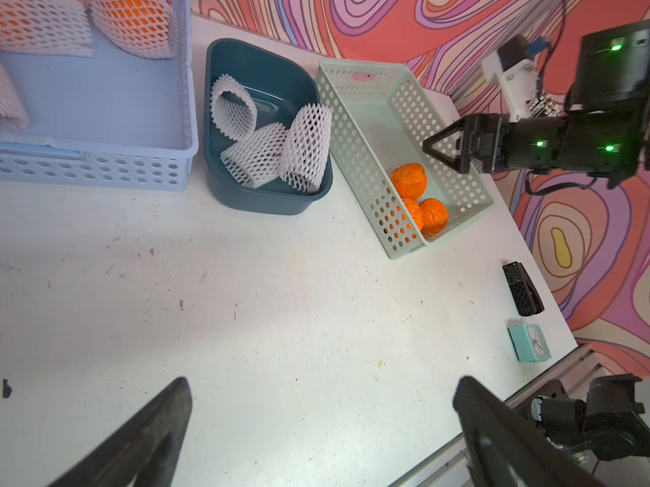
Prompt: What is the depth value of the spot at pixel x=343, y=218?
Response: 43.9 centimeters

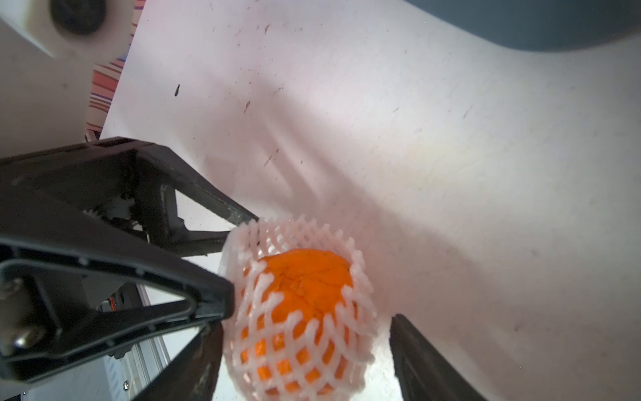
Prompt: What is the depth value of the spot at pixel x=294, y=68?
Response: 17.1 centimeters

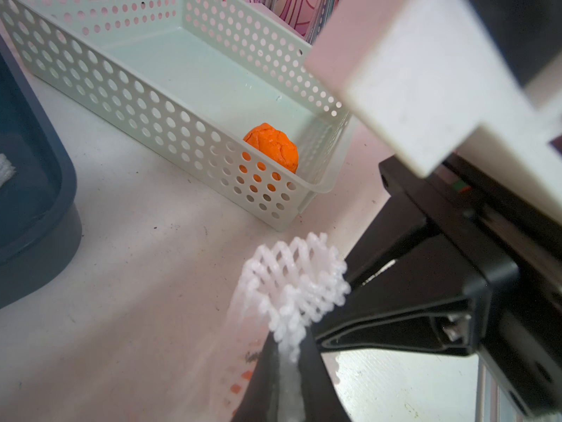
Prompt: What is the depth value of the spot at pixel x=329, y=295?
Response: 10.0 centimeters

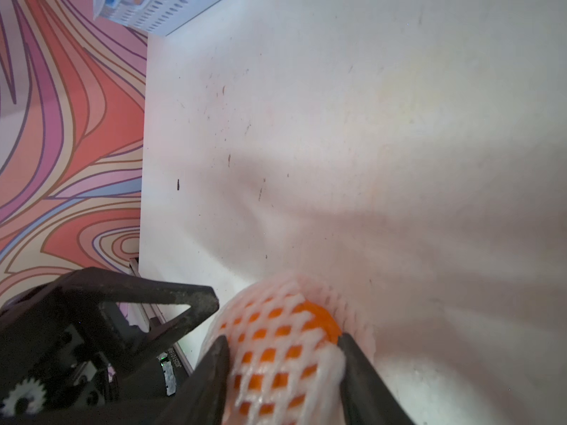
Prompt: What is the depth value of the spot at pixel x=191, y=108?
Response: 28.1 centimeters

